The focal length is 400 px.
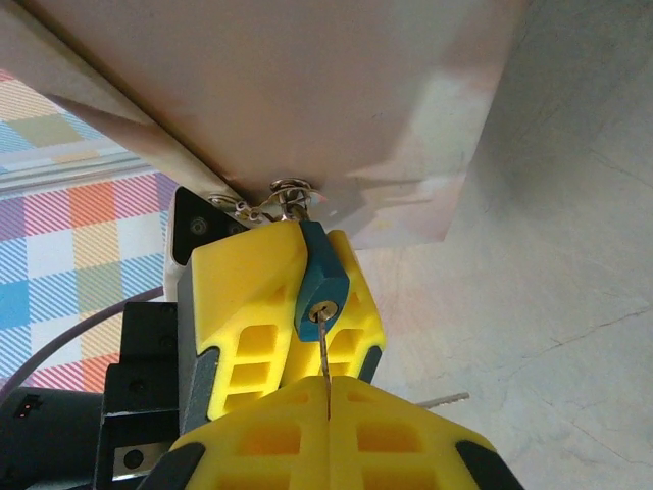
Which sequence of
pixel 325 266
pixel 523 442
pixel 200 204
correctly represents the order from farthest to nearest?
pixel 523 442 > pixel 200 204 > pixel 325 266

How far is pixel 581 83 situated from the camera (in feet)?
0.489

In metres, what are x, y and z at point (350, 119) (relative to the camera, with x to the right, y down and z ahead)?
(0.006, -0.028, 0.089)

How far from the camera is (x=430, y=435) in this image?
6.5cm

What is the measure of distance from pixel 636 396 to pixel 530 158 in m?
0.106

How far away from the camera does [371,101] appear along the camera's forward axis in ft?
0.274

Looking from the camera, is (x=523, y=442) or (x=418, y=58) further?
(x=523, y=442)

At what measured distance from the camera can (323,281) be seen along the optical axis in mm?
97

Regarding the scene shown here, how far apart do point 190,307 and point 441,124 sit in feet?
0.275

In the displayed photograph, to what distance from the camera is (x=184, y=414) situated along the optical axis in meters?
0.109

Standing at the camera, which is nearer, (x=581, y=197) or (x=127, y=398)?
(x=127, y=398)

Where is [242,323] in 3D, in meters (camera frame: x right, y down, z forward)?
(-0.020, 0.019, 0.101)

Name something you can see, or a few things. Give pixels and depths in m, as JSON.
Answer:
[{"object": "key", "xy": [324, 352], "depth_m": 0.101}]

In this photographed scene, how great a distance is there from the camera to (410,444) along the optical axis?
0.070 m

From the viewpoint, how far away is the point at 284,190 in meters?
0.116

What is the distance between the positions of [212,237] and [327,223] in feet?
0.206

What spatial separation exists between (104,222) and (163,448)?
78.6cm

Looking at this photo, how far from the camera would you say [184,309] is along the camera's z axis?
0.419ft
